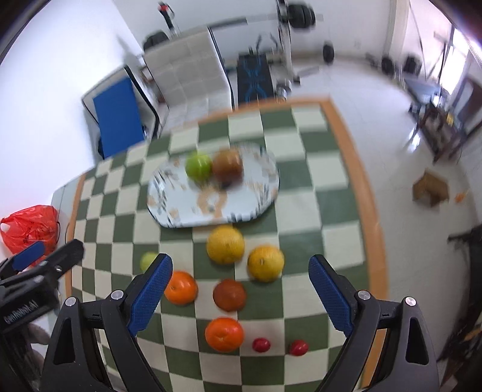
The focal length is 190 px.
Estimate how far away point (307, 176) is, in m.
0.342
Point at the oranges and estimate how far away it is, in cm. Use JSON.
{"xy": [224, 334], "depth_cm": 23.5}
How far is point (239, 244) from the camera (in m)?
0.281
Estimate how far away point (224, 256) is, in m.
0.275
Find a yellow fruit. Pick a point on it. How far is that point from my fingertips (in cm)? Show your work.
Where the fingertips would meet: pixel (240, 255), depth: about 12.9 cm
Yellow fruit: pixel (225, 244), depth: about 27.4 cm
Forward = object depth - fingertip depth = 27.4 - 12.9 = 14.5 cm
Right of the fingertips: about -2.2 cm
Down from the fingertips: about 2.3 cm
Distance = sqrt(forward^2 + right^2 + down^2) = sqrt(14.5^2 + (-2.2)^2 + 2.3^2) = 14.8 cm
